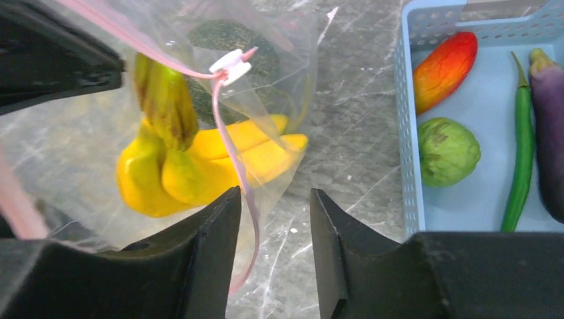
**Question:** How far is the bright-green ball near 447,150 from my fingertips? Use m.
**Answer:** I estimate 0.209 m.

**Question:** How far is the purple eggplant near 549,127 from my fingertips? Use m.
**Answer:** I estimate 0.334 m.

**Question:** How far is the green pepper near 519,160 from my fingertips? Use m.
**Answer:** I estimate 0.323 m.

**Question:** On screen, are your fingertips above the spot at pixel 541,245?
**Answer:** Yes.

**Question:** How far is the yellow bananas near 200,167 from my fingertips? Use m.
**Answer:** I estimate 0.092 m.

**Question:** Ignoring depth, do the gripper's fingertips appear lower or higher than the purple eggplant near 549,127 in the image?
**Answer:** In the image, the gripper's fingertips appear lower than the purple eggplant near 549,127.

